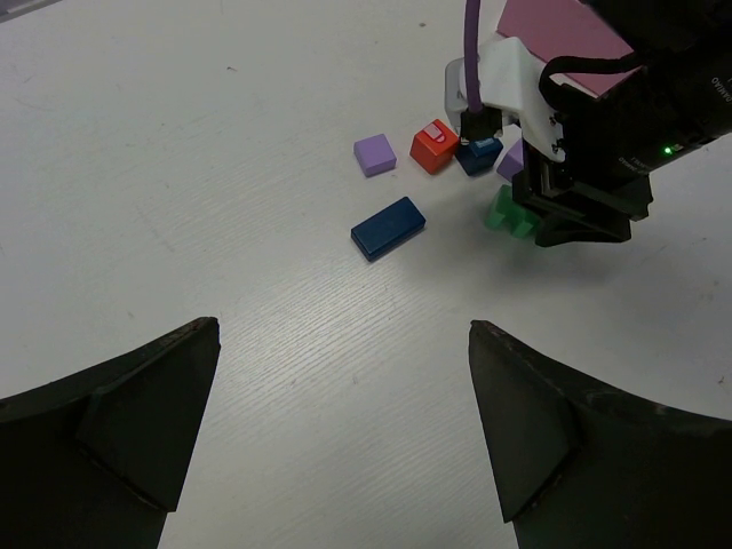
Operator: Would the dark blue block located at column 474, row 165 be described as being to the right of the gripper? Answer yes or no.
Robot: yes
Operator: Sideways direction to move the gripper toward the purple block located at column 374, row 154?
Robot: right
